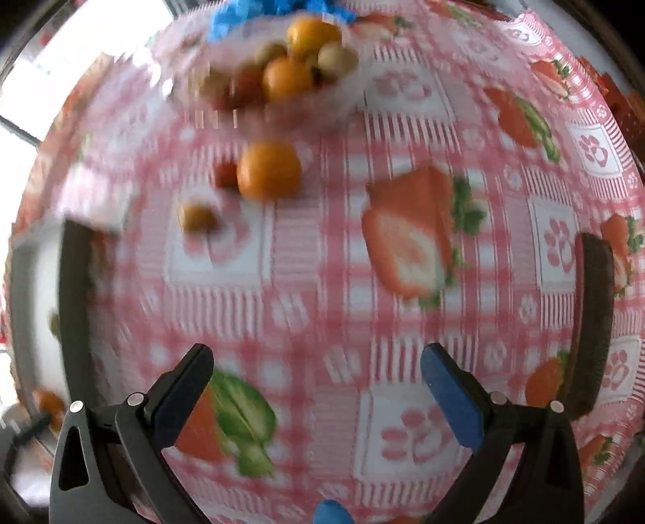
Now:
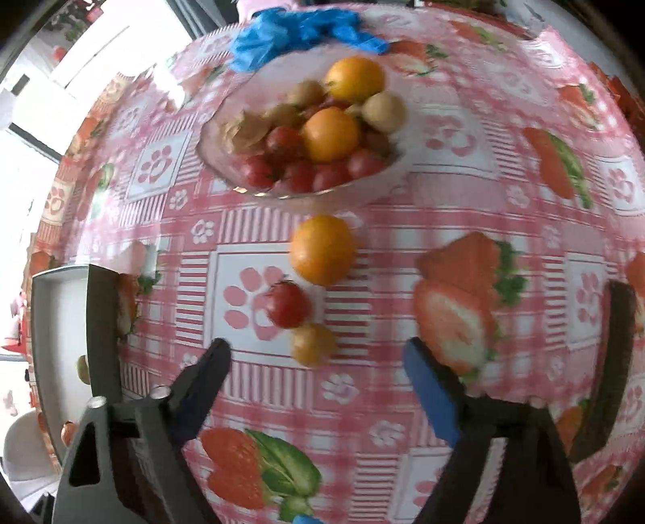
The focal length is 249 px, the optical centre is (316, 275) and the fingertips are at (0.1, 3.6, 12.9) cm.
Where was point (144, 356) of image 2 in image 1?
[110, 298]
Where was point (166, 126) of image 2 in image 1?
[144, 93]
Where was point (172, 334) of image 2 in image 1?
[135, 272]
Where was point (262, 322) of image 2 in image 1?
[216, 250]
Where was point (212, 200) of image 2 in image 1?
[179, 146]
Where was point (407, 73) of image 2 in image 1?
[370, 38]
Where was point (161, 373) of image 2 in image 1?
[126, 308]
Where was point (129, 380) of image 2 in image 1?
[96, 324]
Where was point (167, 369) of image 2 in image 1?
[130, 303]
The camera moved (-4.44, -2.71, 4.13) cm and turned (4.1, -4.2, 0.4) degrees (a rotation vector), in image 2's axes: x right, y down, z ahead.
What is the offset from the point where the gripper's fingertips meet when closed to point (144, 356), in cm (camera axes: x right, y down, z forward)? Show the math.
Match in image 1: (110, 298)
Lens distortion: too large to triangulate
Depth by eye ≈ 14.0 cm
Right of the camera ≈ -12.4 cm
Down from the camera ≈ 5.9 cm
From the fingertips = (right, down, depth) - fingertips = (-12.4, 5.9, 14.0) - (0.1, 3.6, 12.9) = (-12.5, 2.3, 1.1) cm
Is that point where the fingertips would close? no
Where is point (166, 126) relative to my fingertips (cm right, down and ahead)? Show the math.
Match in image 1: (144, 93)
Lens distortion: too large to triangulate
Depth by eye ≈ 18.3 cm
Right of the camera ≈ -15.2 cm
Down from the camera ≈ -15.0 cm
From the fingertips = (right, down, depth) - fingertips = (-15.2, -15.0, 18.3) - (0.1, 3.6, 12.9) = (-15.3, -18.6, 5.4) cm
Is that point where the fingertips would close? no
